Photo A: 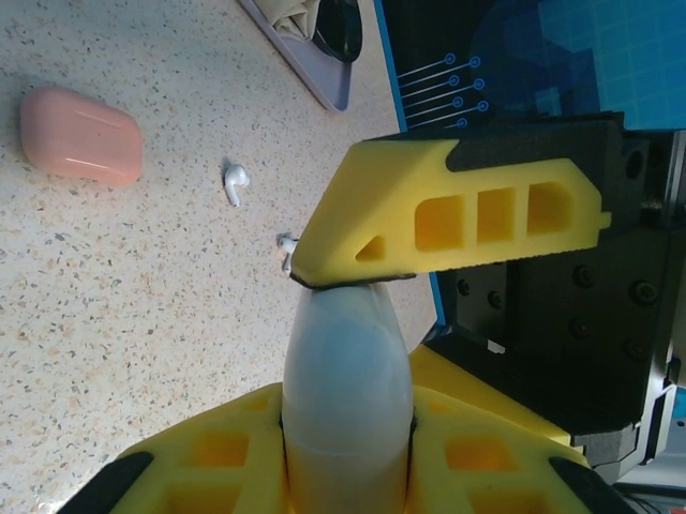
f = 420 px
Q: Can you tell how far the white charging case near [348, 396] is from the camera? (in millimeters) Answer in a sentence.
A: The white charging case near [348, 396] appears at a camera distance of 59 millimetres.
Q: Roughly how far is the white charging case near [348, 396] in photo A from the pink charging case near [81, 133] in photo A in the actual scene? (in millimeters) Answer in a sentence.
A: The distance separating the white charging case near [348, 396] in photo A and the pink charging case near [81, 133] in photo A is roughly 220 millimetres.
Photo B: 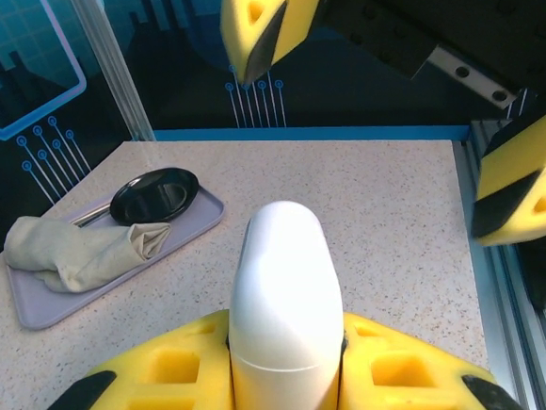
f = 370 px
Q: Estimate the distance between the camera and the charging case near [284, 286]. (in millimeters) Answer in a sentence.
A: Seen from the camera, the charging case near [284, 286] lies at a depth of 63 millimetres.
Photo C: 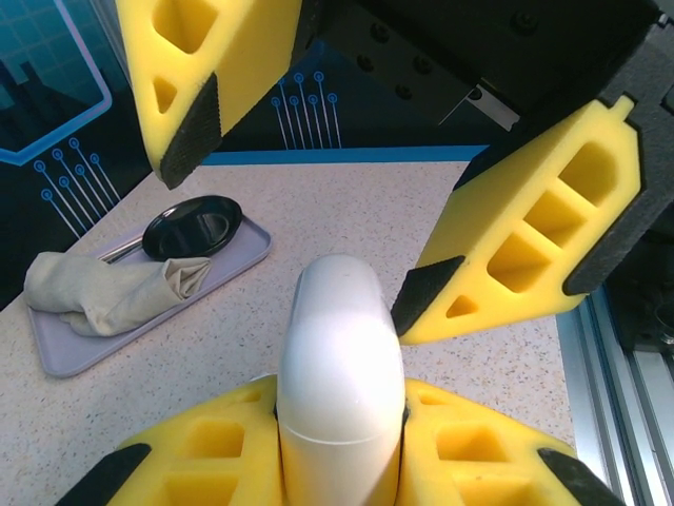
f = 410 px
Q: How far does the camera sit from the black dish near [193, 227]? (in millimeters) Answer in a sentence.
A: Measured from the camera, the black dish near [193, 227] is 624 millimetres away.
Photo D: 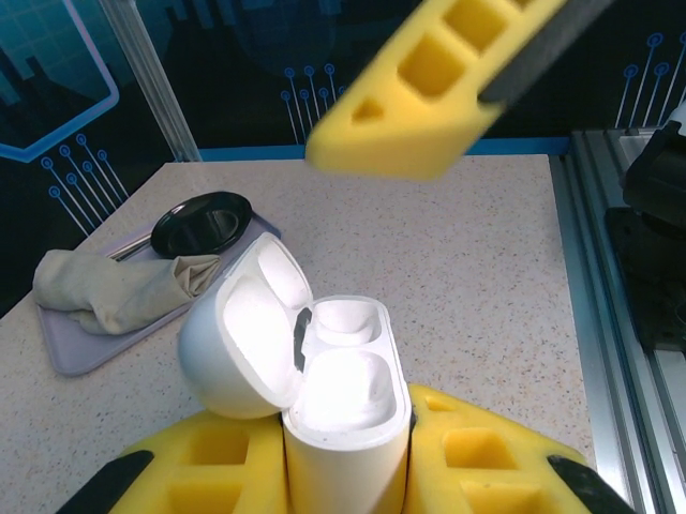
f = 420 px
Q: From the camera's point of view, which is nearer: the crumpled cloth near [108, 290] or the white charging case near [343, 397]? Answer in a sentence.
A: Of the crumpled cloth near [108, 290] and the white charging case near [343, 397], the camera is closer to the white charging case.
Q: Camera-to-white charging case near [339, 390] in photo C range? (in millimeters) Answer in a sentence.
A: Looking through the camera, the white charging case near [339, 390] in photo C is about 59 millimetres away.
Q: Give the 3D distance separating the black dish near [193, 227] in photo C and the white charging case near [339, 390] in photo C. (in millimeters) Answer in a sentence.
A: The actual distance between the black dish near [193, 227] in photo C and the white charging case near [339, 390] in photo C is close to 609 millimetres.
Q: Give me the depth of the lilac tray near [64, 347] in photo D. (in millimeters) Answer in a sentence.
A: The lilac tray near [64, 347] in photo D is at a depth of 491 millimetres.
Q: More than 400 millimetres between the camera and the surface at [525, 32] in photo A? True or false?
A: true
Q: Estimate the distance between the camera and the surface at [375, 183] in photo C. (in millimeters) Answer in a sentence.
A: From the look of it, the surface at [375, 183] in photo C is 652 millimetres from the camera.
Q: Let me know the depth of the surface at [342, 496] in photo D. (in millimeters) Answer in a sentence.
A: The z-distance from the camera to the surface at [342, 496] in photo D is 62 millimetres.
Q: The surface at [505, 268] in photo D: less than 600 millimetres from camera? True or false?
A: true
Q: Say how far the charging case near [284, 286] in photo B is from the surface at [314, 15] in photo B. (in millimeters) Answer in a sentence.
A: As the crow flies, the charging case near [284, 286] in photo B to the surface at [314, 15] in photo B is 128 millimetres.
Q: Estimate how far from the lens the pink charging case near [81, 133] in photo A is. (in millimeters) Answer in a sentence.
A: The depth at the pink charging case near [81, 133] in photo A is 211 millimetres.
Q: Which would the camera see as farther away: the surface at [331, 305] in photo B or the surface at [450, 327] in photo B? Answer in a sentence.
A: As for the surface at [331, 305] in photo B and the surface at [450, 327] in photo B, the farther away is the surface at [450, 327] in photo B.
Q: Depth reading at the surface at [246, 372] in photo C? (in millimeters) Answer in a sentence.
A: From the lens, the surface at [246, 372] in photo C is about 421 millimetres away.
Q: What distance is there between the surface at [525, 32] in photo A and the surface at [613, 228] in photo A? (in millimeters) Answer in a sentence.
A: The surface at [613, 228] in photo A lies at a distance from the surface at [525, 32] in photo A of about 696 millimetres.
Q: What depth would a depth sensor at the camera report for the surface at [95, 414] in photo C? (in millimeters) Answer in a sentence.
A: The distance from the camera to the surface at [95, 414] in photo C comes out to 412 millimetres.
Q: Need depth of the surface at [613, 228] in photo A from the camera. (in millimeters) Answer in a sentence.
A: Looking through the camera, the surface at [613, 228] in photo A is about 91 millimetres away.
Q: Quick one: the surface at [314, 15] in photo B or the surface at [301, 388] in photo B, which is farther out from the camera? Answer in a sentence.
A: Seen from the camera, of the surface at [301, 388] in photo B and the surface at [314, 15] in photo B the further one is the surface at [314, 15] in photo B.
